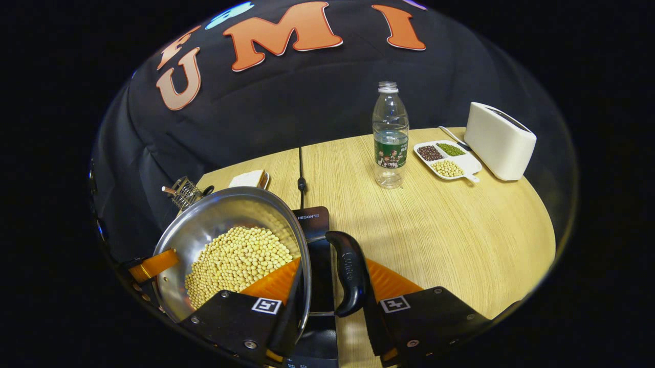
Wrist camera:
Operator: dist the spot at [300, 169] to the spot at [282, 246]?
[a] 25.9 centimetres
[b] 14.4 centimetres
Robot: [a] 25.9 centimetres
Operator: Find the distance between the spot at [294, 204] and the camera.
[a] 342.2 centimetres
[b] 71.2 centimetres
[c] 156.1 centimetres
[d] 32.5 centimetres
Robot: [d] 32.5 centimetres
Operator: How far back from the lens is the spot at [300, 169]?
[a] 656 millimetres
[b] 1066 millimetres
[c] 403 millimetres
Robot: [c] 403 millimetres
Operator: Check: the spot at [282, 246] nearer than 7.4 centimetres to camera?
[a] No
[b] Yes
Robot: [a] No
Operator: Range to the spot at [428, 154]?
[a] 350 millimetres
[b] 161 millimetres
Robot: [a] 350 millimetres
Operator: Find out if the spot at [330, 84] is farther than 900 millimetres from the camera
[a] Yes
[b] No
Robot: [b] No
